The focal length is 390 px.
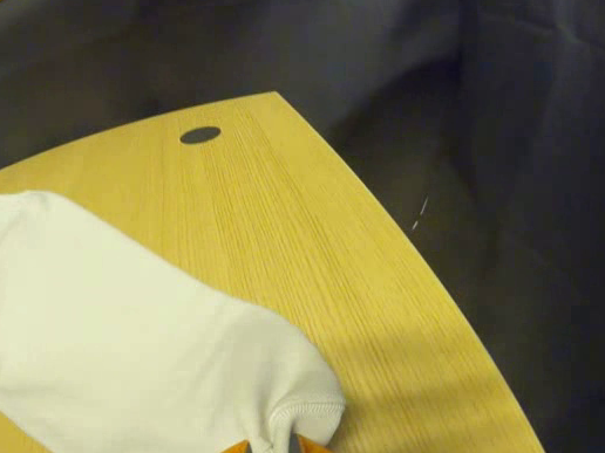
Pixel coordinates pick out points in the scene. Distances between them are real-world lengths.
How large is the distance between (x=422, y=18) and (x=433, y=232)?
20.81 inches

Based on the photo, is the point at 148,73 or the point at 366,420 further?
the point at 148,73

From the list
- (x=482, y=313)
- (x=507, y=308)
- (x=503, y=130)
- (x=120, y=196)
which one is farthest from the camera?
(x=482, y=313)

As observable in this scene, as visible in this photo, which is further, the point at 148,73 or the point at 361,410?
the point at 148,73

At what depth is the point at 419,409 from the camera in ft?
0.572

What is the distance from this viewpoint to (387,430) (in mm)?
166

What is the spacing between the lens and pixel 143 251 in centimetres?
29.4

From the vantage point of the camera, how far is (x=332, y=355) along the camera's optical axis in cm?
20.8

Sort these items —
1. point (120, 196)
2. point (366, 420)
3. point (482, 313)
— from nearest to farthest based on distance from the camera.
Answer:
point (366, 420) → point (120, 196) → point (482, 313)

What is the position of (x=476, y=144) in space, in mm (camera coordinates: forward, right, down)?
(616, 312, -178)

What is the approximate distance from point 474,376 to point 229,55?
0.606 m

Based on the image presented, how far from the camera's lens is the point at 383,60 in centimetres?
60.1

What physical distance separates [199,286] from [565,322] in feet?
1.770

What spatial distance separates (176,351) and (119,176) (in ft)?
0.998

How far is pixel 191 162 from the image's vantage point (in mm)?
424

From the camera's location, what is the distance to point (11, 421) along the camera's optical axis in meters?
0.165

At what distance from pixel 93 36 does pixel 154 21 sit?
0.328ft

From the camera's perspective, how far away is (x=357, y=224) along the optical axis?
30.8 cm

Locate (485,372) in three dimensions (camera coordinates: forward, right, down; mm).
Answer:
(189, 112, 93)

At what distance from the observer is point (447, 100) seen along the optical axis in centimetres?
66.2

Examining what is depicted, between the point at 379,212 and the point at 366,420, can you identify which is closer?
the point at 366,420

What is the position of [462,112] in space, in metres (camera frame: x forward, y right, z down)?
(0.630, 0.297, -0.250)

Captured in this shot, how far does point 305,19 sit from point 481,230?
524mm
